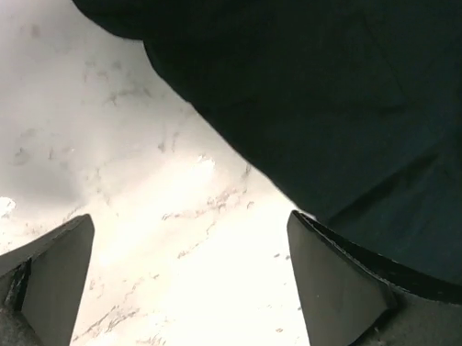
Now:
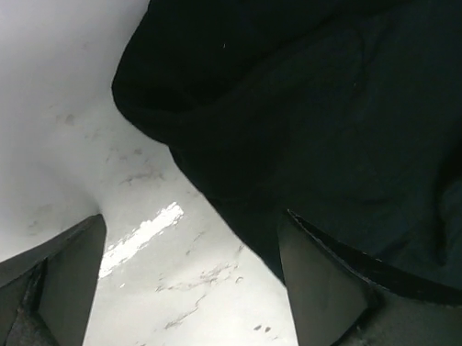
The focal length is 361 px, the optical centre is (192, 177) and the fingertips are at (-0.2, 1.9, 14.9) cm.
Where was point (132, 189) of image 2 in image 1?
[118, 109]
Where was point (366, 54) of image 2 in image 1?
out of view
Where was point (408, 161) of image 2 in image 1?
[431, 61]
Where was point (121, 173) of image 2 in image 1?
[103, 91]
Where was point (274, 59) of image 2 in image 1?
out of view
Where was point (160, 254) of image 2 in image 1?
[160, 179]
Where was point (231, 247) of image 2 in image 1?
[238, 168]
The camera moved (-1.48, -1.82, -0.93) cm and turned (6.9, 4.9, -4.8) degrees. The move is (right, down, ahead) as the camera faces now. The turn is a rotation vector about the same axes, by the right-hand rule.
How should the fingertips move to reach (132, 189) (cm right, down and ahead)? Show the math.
Same point in image 1: (118, 109)
Lens distortion: small
Without the rotation = (118, 109) rotated by (-6.9, -4.9, 4.8) degrees = (91, 145)
Shift in y = 145 - 189 = -44 px
Pixels from centre = 145 - 177 = -32 px
Depth = (focal length * move down - pixels from centre * move ahead) / shift = (361 * (-1.82) - (-32) * (-0.93)) / (-44) = (-657.02 - 29.76) / (-44) = -686.78 / (-44) = 15.6 cm
Right of the camera = (x - centre x) * depth / focal length = (132 - 192) * 15.6 / 361 = -2.6 cm
Down from the camera = (y - centre y) * depth / focal length = (189 - 177) * 15.6 / 361 = 0.5 cm
From the fingertips = (right, down, depth) - fingertips = (-2.6, 0.5, 15.6) - (-0.2, 1.9, 14.9) = (-2.4, -1.4, 0.7) cm
If I closed now, would that point be between the fingertips? maybe
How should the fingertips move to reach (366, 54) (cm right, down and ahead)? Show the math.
Same point in image 1: out of view, so can't triangulate
Depth by eye ~ 16.4 cm
Right of the camera = (x - centre x) * depth / focal length = (366 - 192) * 16.4 / 361 = 7.9 cm
Down from the camera = (y - centre y) * depth / focal length = (54 - 177) * 16.4 / 361 = -5.6 cm
From the fingertips = (right, down, depth) - fingertips = (7.9, -5.6, 16.4) - (-0.2, 1.9, 14.9) = (8.1, -7.5, 1.5) cm
If I closed now, would that point be between the fingertips? no
